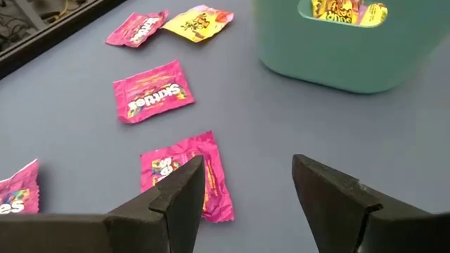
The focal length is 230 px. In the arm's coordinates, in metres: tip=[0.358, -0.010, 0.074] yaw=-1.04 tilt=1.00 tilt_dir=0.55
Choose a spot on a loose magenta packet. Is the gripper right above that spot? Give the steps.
Loose magenta packet: pixel (216, 184)
Where the gripper would land: (243, 217)
Offset right in the picture ≈ -0.020 m
Offset up in the picture ≈ 0.025 m
Picture right, in the arm's axes = (cos(yaw), sin(yaw)) = (cos(-1.04), sin(-1.04)) = (0.506, -0.862)
Picture up, in the arm's axes = (-sin(yaw), cos(yaw)) = (0.862, 0.506)
Move = offset right × picture right + offset up × picture up = -0.020 × (0.506, -0.862) + 0.025 × (0.862, 0.506) = (0.011, 0.030) m
Goal = tip + move = (0.358, -0.010) + (0.011, 0.030) = (0.369, 0.020) m
Length of the move = √(0.011² + 0.030²) = 0.032 m
Lined up (within 0.02 m)? 0.032 ≥ 0.02, so no
